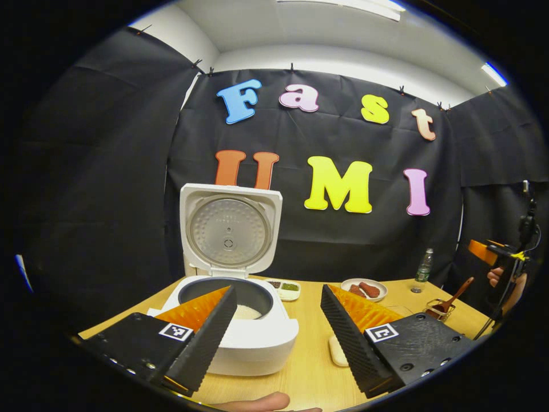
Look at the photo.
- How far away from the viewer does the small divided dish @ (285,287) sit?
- around 61.8 centimetres
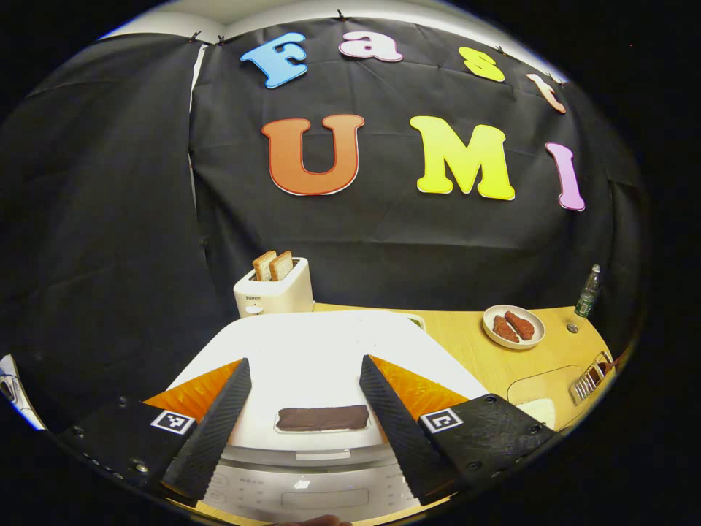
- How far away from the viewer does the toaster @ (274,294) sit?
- around 40.4 centimetres
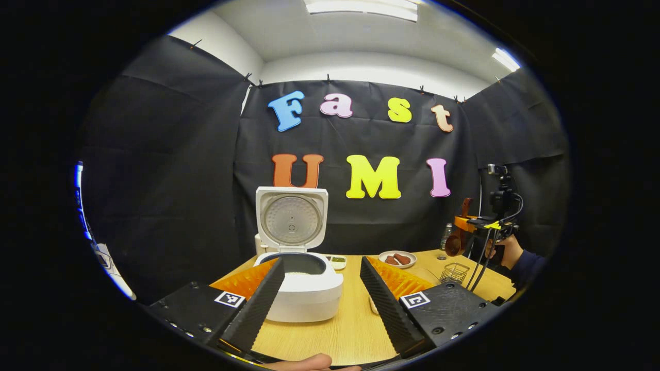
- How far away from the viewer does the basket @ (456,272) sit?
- around 48.1 centimetres
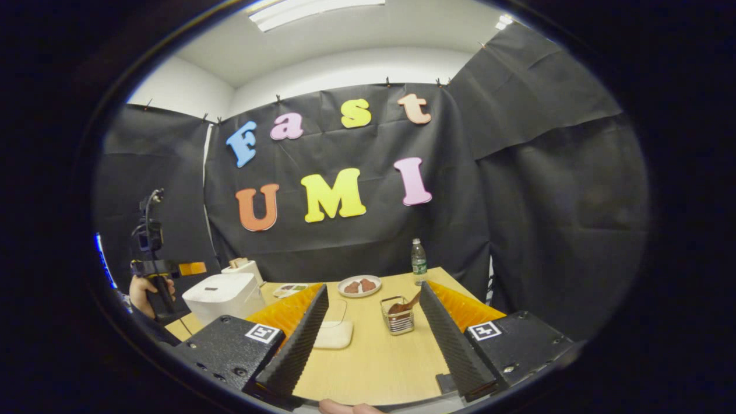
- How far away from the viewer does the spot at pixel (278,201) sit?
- around 104.9 centimetres
